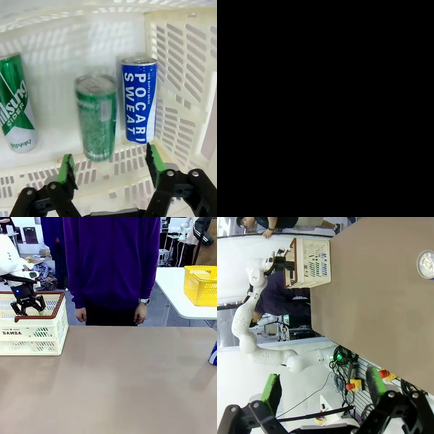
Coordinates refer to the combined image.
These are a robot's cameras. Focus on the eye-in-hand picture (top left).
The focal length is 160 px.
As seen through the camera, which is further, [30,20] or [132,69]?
[132,69]

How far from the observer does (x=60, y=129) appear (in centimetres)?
26.4

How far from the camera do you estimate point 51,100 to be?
23.9 centimetres

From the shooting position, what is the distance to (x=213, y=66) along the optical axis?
0.136 m

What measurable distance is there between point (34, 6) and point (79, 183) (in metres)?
0.243

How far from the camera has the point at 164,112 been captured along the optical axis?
0.803 ft

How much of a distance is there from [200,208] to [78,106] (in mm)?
179

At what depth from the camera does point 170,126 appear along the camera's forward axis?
0.774 ft

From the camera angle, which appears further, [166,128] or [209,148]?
[166,128]

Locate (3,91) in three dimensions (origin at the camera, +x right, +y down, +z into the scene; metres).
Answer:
(-0.121, -0.020, 0.163)

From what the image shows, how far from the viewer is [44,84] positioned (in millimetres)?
225

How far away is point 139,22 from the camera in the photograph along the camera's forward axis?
0.739ft

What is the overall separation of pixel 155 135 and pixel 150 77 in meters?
0.121

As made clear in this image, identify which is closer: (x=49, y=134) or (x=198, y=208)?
(x=198, y=208)

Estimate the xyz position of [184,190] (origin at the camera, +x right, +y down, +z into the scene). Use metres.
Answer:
(0.053, 0.056, 0.095)

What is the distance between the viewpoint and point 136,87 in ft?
0.720
